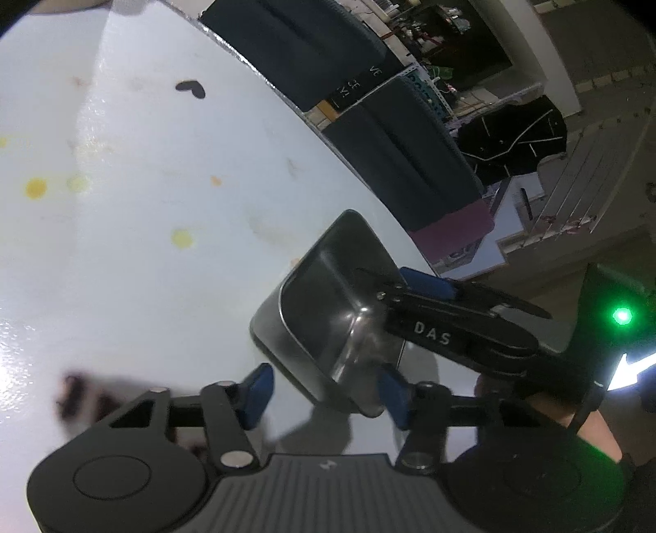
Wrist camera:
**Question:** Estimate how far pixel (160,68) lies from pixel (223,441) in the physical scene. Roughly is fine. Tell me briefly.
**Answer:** Close to 29 centimetres.

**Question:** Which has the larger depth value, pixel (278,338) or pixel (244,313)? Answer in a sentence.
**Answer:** Pixel (244,313) lies farther out.

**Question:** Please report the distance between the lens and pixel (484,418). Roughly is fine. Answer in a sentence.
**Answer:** Its depth is about 8 centimetres.

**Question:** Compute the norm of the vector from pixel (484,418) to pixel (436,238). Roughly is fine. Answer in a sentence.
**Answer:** My estimate is 202 centimetres.

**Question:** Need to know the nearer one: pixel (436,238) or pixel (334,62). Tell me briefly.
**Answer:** Pixel (334,62), I think.

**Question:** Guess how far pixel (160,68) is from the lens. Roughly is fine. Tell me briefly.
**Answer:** 18 centimetres or so.

